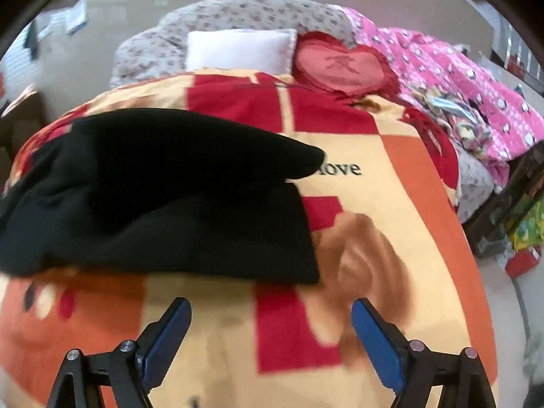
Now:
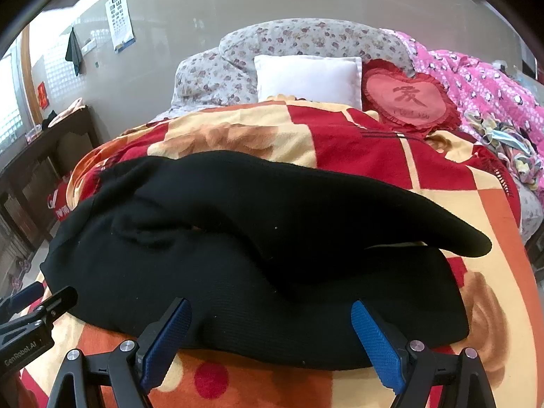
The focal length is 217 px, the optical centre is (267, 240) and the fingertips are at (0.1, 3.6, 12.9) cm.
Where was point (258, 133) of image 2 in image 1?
[141, 101]
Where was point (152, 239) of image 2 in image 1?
[53, 199]
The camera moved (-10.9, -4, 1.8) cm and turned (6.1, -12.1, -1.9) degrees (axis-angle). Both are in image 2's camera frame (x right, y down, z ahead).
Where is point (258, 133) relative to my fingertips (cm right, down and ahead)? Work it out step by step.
In image 1: (141, 101)
Lens distortion: too large to triangulate
Depth by eye: about 26.5 cm
Right of the camera: about -1.3 cm
Down from the camera: about -14.4 cm
From the fingertips = (right, down, depth) - fingertips = (-1.3, -14.4, 26.5) - (0.1, 3.6, 12.9) = (-1.4, -18.0, 13.6) cm
Between the fingers? no
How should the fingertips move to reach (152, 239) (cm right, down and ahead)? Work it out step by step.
In image 1: (53, 199)
Lens distortion: too large to triangulate
Depth by eye: about 21.3 cm
Right of the camera: about -12.7 cm
Down from the camera: about -0.1 cm
From the fingertips = (right, down, depth) - fingertips = (-12.7, -0.1, 21.3) - (0.1, 3.6, 12.9) = (-12.8, -3.7, 8.4) cm
Between the fingers? no
